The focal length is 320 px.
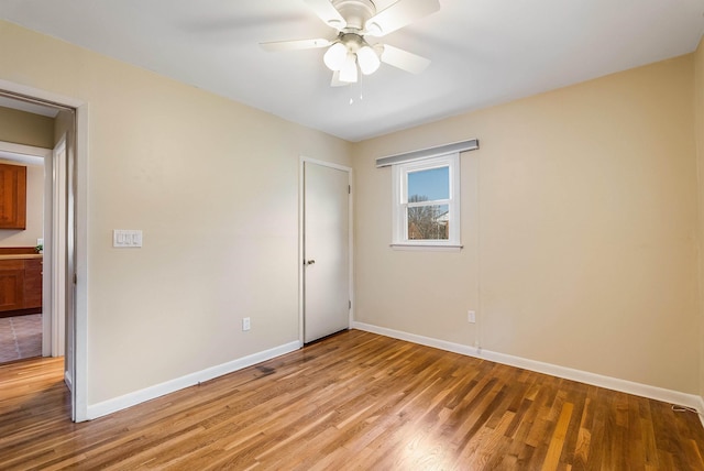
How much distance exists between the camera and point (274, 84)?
2621mm

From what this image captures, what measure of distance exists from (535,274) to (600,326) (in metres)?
0.59

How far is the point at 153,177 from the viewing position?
2424mm

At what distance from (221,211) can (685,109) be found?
362cm

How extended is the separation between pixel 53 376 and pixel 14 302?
323 centimetres

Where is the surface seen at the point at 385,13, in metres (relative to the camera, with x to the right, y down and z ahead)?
(0.16, -1.04, 1.48)

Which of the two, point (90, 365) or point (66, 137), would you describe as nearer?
point (90, 365)

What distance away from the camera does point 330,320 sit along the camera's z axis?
3.90 m

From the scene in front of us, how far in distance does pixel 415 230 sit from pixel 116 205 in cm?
285

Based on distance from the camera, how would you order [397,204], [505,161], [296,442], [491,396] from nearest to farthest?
[296,442]
[491,396]
[505,161]
[397,204]

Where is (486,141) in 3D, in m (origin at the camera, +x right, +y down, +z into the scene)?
(1.32, -0.92, 3.11)

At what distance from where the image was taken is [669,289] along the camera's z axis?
7.48 ft

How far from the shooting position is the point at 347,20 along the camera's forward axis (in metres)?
1.70

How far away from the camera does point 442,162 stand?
11.3 feet

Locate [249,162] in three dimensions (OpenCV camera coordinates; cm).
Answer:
(-99, -70, 304)

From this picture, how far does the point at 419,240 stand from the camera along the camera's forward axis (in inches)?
145

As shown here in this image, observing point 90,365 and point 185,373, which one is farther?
point 185,373

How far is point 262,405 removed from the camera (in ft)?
7.49

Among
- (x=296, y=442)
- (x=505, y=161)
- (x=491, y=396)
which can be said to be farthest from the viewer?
(x=505, y=161)

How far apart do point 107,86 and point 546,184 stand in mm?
3514

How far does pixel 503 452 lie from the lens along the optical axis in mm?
1765

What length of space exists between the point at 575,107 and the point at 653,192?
0.89 metres

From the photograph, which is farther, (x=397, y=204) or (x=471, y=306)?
(x=397, y=204)
